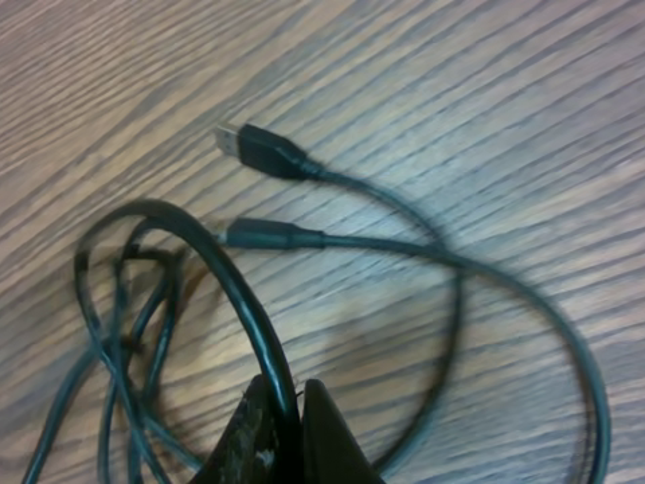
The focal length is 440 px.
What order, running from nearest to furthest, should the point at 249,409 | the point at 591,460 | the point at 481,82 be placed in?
the point at 249,409 < the point at 591,460 < the point at 481,82

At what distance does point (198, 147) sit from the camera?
0.189 meters

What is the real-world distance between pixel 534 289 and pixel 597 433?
0.166ft

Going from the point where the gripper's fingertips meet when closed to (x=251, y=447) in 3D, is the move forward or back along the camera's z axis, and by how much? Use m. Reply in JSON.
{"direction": "back", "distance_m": 0.032}

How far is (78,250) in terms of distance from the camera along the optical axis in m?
0.194

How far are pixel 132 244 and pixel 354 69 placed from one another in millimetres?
122

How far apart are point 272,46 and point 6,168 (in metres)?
0.146

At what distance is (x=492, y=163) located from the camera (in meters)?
0.166

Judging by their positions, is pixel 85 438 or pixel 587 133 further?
pixel 85 438

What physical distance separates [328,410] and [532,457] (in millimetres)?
112

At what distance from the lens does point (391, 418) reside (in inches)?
6.33

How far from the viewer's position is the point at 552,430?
15.1 centimetres

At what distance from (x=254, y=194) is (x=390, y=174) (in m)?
0.056

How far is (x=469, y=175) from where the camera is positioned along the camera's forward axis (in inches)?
6.57

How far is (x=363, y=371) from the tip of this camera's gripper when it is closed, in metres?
0.074

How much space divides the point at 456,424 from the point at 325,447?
0.361 ft

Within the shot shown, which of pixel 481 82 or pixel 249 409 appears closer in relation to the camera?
pixel 249 409

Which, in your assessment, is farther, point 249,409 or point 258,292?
point 258,292

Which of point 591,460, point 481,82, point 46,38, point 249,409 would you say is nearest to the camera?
point 249,409

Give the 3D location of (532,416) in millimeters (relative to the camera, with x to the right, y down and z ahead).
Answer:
(72, 60, 153)

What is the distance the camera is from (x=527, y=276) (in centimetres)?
15.9

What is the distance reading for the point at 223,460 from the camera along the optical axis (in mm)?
60

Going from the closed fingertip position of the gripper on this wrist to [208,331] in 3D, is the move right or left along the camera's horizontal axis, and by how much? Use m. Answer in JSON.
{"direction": "left", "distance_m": 0.042}

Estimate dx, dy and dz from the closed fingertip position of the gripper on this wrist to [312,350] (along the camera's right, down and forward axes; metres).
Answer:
(0.001, 0.007, 0.074)

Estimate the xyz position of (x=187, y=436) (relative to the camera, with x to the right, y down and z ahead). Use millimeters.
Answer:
(-55, 79, 174)

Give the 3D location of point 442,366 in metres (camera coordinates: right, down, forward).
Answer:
(0.043, 0.045, 0.160)

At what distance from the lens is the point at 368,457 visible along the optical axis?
16.1 cm
